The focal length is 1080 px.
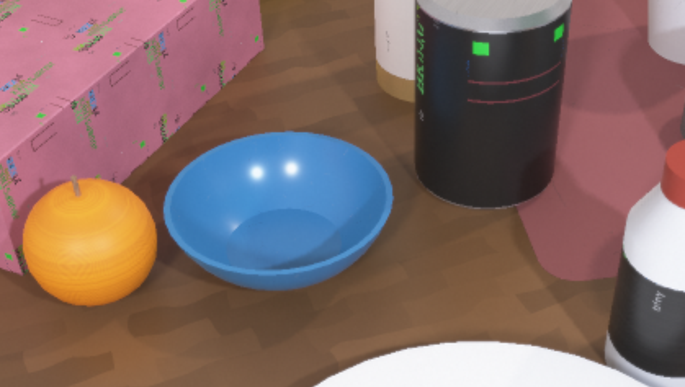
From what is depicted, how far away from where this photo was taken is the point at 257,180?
0.556 meters

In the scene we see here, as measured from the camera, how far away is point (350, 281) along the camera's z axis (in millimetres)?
515

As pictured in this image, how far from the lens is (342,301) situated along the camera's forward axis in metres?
0.504

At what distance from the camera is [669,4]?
0.632 meters

